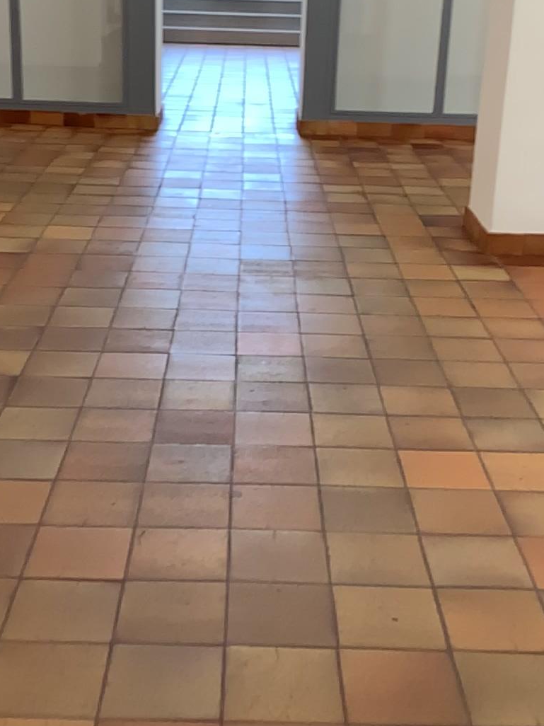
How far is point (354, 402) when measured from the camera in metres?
3.88

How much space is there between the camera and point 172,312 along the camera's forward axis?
466cm

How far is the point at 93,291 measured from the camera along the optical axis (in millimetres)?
4873

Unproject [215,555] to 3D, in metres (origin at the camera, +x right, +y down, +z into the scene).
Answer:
(-0.15, 0.49, 2.96)

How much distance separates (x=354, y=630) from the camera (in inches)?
106

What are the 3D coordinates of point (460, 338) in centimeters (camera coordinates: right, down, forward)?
(74, -10, 447)

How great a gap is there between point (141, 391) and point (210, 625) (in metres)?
1.37

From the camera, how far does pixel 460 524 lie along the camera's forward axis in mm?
3149

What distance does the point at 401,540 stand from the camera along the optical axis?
3.06 m

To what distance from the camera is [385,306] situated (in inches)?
189

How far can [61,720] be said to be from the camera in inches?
92.8

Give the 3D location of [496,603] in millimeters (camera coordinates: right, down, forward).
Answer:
(544, 579, 2801)

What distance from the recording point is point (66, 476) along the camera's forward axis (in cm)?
332
